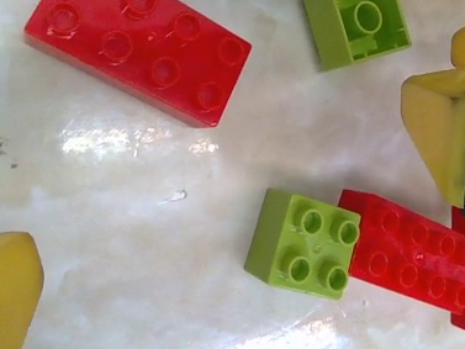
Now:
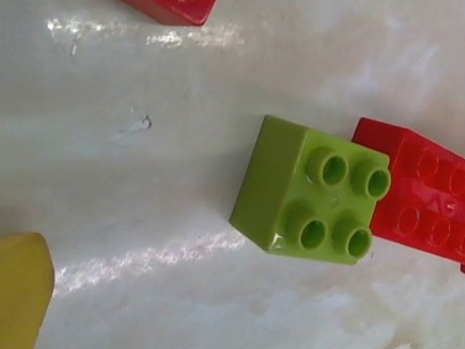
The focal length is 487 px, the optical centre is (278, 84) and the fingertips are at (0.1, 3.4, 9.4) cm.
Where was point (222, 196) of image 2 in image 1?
[238, 248]
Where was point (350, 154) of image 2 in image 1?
[327, 211]
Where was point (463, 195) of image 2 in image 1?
[426, 246]
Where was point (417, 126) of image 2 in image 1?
[388, 193]
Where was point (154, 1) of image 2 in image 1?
[185, 113]
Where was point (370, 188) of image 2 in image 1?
[343, 236]
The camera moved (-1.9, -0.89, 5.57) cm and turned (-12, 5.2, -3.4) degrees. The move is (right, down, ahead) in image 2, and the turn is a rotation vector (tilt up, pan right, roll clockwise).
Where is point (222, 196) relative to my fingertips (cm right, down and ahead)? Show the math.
Same point in image 1: (238, 248)
Lens distortion: small
Without the rotation = (238, 248) rotated by (12, -5.2, 3.4) degrees = (189, 138)
Disparity in y = 138 - 196 = -58 px
Pixels from centre = 138 - 84 = 54 px
Depth = (focal length * move down - pixels from centre * move ahead) / disparity = (487 * (-0.89) - 54 * 5.57) / (-58) = (-433.43 - 300.78) / (-58) = -734.21 / (-58) = 12.7 cm
Right of the camera = (x - centre x) * depth / focal length = (222 - 278) * 12.7 / 487 = -1.5 cm
Down from the camera = (y - centre y) * depth / focal length = (196 - 84) * 12.7 / 487 = 2.9 cm
From the fingertips = (right, down, depth) - fingertips = (-1.5, 2.9, 12.7) - (0.1, 3.4, 9.4) = (-1.6, -0.5, 3.3) cm
Between the fingers? no
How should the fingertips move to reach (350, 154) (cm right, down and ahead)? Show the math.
Same point in image 1: (327, 211)
Lens distortion: small
Without the rotation = (327, 211) rotated by (12, -5.2, 3.4) degrees = (277, 107)
Disparity in x = 277 - 350 = -73 px
Pixels from centre = 277 - 278 = -1 px
Depth = (focal length * move right - pixels from centre * move ahead) / disparity = (487 * (-1.9) - (-1) * 5.57) / (-73) = (-925.3 - (-5.57)) / (-73) = -919.73 / (-73) = 12.6 cm
Right of the camera = (x - centre x) * depth / focal length = (350 - 278) * 12.6 / 487 = 1.9 cm
Down from the camera = (y - centre y) * depth / focal length = (154 - 84) * 12.6 / 487 = 1.8 cm
From the fingertips = (right, down, depth) - fingertips = (1.9, 1.8, 12.6) - (0.1, 3.4, 9.4) = (1.8, -1.6, 3.2) cm
Between the fingers? no
